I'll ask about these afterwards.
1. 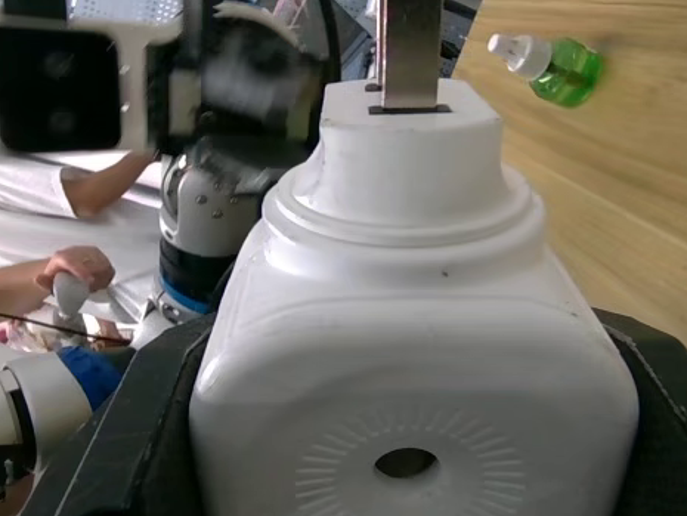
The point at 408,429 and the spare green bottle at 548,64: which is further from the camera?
The spare green bottle at 548,64
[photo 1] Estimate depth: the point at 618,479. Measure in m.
0.073 meters
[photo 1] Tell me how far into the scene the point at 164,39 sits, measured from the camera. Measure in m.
0.189 meters
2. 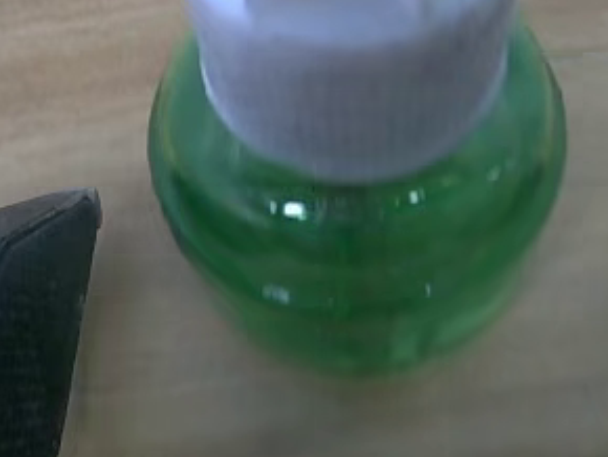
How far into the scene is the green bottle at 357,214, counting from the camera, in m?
0.077 meters
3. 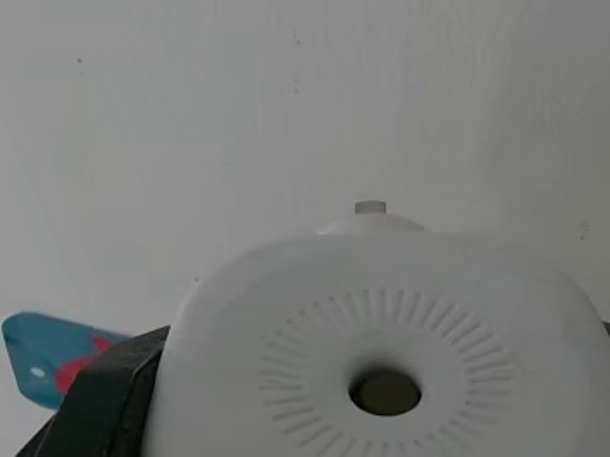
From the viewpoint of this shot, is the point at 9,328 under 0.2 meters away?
Nope
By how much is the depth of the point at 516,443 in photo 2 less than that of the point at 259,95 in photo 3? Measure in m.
0.100 meters
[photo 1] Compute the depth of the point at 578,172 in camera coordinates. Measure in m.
0.413 meters
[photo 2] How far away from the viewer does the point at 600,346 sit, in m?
0.097 meters
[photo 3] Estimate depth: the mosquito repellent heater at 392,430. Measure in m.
0.070 meters
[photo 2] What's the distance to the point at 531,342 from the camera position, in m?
0.097 meters
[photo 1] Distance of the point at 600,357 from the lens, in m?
0.065 meters
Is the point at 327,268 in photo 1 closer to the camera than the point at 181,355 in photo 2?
Yep
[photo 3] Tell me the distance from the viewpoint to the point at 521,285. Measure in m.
0.083 meters
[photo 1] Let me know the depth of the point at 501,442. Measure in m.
0.069 meters
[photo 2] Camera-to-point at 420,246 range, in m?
0.082 meters
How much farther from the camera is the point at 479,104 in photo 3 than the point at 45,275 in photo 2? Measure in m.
0.097 meters
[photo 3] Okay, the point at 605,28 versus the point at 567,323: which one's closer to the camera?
The point at 567,323
